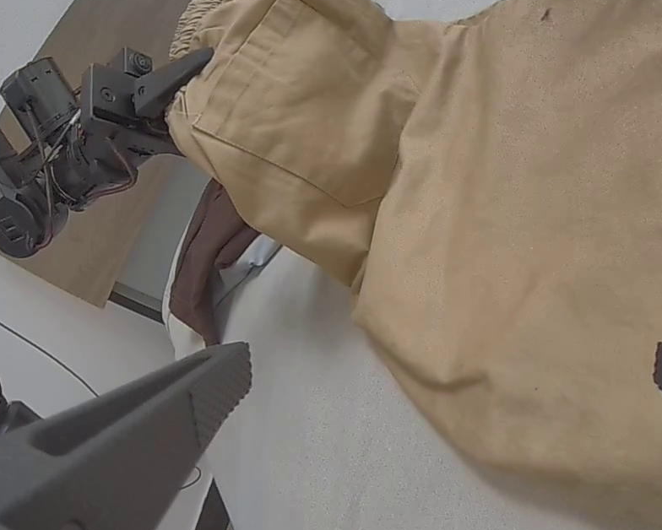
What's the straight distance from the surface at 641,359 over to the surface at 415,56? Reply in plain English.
Estimated: 0.253 m.
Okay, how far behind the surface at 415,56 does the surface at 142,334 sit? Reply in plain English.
By about 0.748 m.
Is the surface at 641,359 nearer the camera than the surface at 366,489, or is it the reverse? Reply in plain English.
That would be the surface at 641,359.
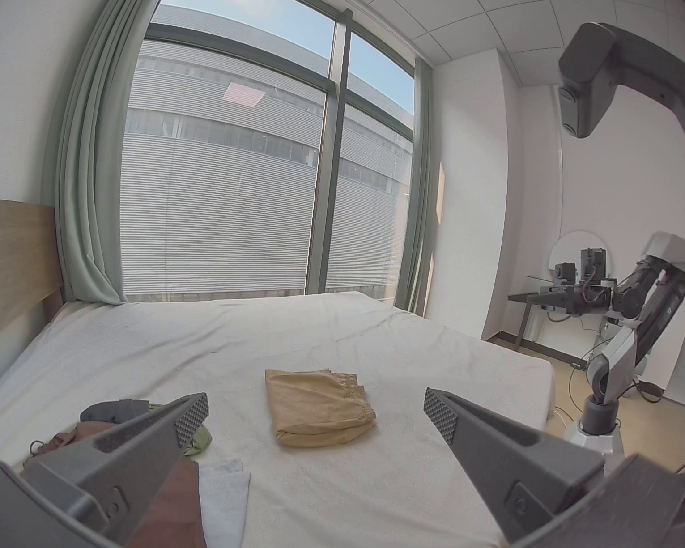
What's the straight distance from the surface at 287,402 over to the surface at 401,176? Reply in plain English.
Estimated: 2.240 m.
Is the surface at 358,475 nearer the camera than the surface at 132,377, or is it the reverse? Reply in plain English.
That would be the surface at 358,475.
